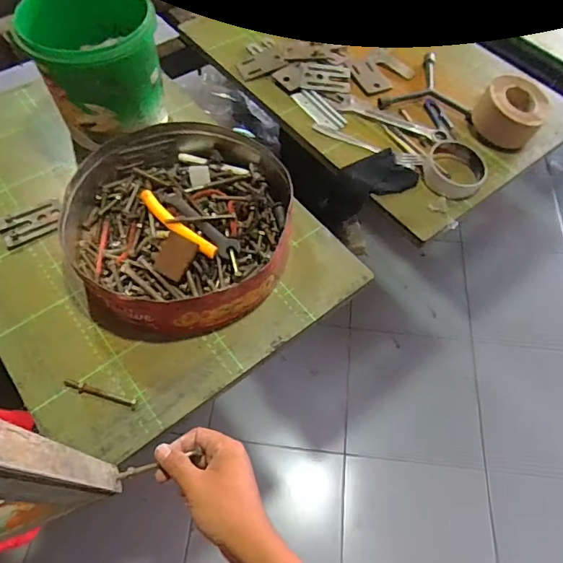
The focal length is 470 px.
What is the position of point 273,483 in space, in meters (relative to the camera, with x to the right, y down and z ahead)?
(-0.024, 0.578, 1.357)

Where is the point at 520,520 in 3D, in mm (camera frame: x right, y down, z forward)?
(819, 821, 1626)

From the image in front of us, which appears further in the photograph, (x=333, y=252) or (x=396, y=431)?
(x=396, y=431)

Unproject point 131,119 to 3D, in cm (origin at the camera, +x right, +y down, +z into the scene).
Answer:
(-20.0, -21.5, 62.9)

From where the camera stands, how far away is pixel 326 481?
132.1 cm

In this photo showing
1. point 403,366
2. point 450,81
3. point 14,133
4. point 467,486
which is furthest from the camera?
point 403,366

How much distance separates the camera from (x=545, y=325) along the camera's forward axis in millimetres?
1641

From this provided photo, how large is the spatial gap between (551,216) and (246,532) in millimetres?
1691

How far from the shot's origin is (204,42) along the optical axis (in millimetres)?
800

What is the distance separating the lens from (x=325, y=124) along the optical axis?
71.5 cm

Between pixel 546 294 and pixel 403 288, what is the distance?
0.508m

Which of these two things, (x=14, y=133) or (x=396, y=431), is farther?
(x=396, y=431)

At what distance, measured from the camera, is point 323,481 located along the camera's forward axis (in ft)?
4.339

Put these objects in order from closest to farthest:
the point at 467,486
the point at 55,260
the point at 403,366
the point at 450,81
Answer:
the point at 55,260 → the point at 450,81 → the point at 467,486 → the point at 403,366

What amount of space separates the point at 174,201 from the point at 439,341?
1.103m

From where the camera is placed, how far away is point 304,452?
1368mm

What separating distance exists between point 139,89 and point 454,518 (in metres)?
1.336

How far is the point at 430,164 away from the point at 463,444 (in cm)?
101.6

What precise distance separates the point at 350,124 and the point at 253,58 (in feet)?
0.675

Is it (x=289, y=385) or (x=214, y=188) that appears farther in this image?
(x=289, y=385)

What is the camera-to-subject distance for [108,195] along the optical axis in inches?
23.81

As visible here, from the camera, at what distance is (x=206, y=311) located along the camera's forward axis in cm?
50.3

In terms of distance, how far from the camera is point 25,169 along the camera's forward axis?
2.167 ft
